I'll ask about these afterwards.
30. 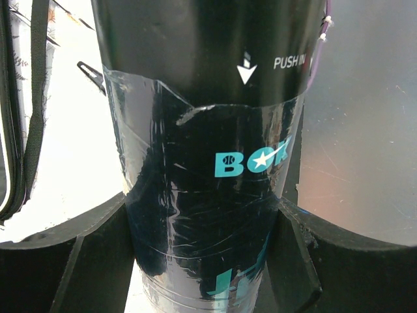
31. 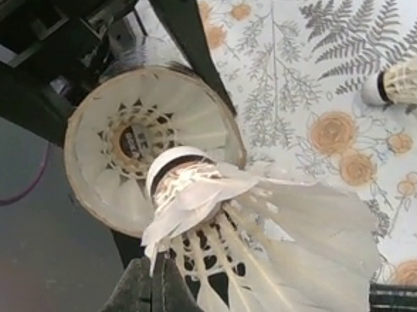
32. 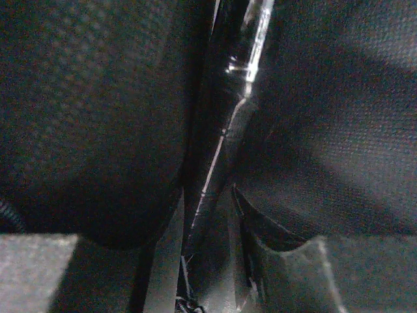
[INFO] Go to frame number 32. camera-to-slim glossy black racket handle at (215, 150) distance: 0.117 m
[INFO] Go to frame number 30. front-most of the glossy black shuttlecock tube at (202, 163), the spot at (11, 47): The glossy black shuttlecock tube at (202, 163)
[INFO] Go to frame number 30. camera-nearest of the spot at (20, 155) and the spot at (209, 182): The spot at (209, 182)
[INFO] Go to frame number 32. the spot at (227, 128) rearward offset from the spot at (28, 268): 0.079 m
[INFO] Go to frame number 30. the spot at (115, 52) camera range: 0.063 m
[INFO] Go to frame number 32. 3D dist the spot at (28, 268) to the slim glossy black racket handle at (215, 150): 0.091 m
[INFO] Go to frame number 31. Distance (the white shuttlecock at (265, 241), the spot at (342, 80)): 0.365 m
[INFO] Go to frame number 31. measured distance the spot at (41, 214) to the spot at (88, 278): 0.108 m
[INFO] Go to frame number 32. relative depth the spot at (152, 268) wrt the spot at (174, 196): -0.057 m
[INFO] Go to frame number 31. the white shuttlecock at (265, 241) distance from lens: 0.172 m
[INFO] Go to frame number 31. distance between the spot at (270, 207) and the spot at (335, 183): 0.319 m
